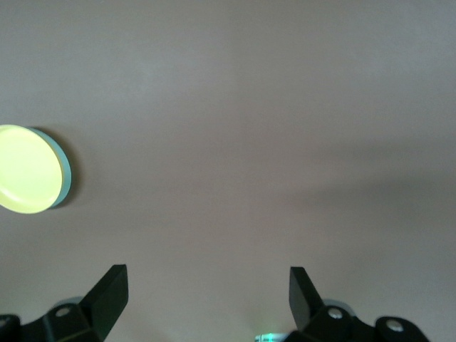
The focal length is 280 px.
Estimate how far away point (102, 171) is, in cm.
58.7
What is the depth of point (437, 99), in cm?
48.6
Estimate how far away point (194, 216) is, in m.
0.590
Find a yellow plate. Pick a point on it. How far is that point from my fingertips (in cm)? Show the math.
Where the fingertips would meet: at (211, 272), depth ≈ 16.4 cm
Yellow plate: at (30, 171), depth ≈ 58.5 cm
Forward = object depth - fingertip depth = 58.5 - 16.4 = 42.1 cm
Right of the fingertips ≈ -41.5 cm
Down from the fingertips ≈ -6.1 cm
Distance = √(forward² + right² + down²) = √(42.1² + (-41.5)² + (-6.1)²) = 59.4 cm
